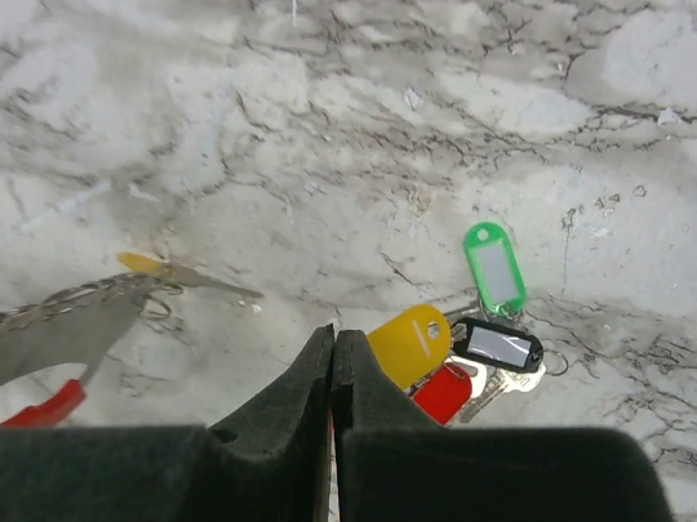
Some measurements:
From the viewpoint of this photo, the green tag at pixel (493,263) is 25.5 cm away.
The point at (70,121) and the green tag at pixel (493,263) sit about 24.4 cm from each other.
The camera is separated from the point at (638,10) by 23.7 cm.
